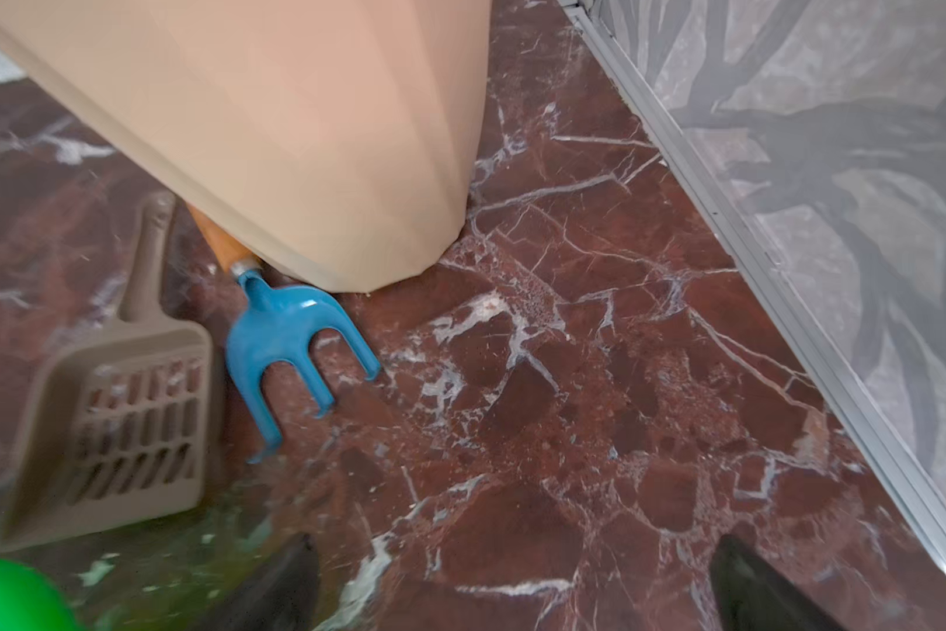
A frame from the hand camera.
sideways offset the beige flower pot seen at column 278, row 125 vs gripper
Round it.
Left 8 cm.

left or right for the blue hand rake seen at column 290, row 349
Left.

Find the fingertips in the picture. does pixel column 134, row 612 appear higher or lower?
Lower.

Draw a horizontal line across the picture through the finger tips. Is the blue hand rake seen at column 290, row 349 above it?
Yes.

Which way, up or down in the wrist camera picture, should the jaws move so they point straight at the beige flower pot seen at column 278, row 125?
Up.

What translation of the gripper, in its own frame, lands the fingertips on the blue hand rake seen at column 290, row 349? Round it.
Left 13 cm, down 3 cm and forward 14 cm.

